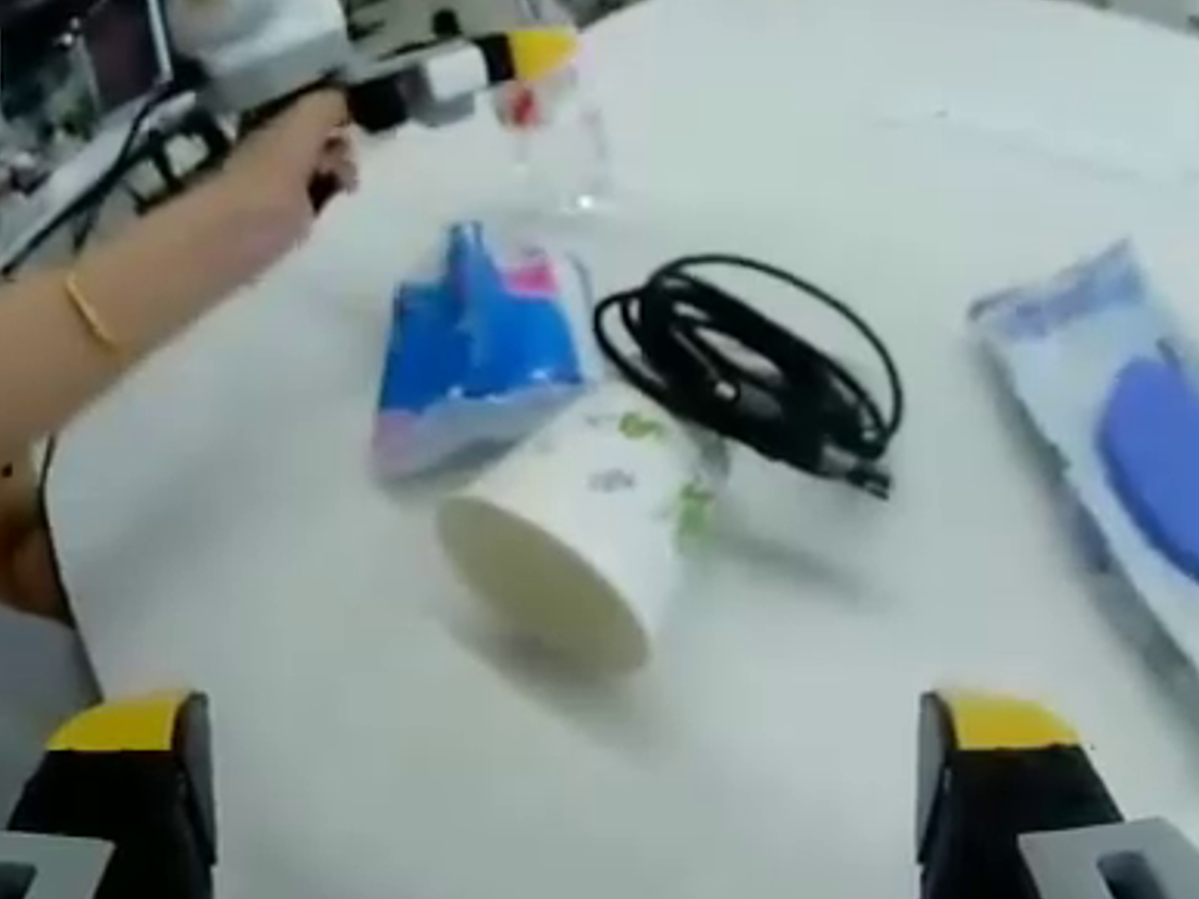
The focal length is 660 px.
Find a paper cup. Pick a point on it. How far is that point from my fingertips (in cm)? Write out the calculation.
Where the fingertips would meet: pixel (613, 683), depth ≈ 12.8 cm
Paper cup: pixel (568, 537), depth ≈ 15.2 cm
Ahead = object depth - fingertip depth = 15.2 - 12.8 = 2.4 cm
Right of the fingertips ≈ -0.9 cm
Down from the fingertips ≈ -2.7 cm
Straight-line distance = sqrt(ahead^2 + right^2 + down^2) = sqrt(2.4^2 + (-0.9)^2 + (-2.7)^2) = 3.7 cm
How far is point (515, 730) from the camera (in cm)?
18.3
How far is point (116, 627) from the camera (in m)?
0.253
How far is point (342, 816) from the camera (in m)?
0.172
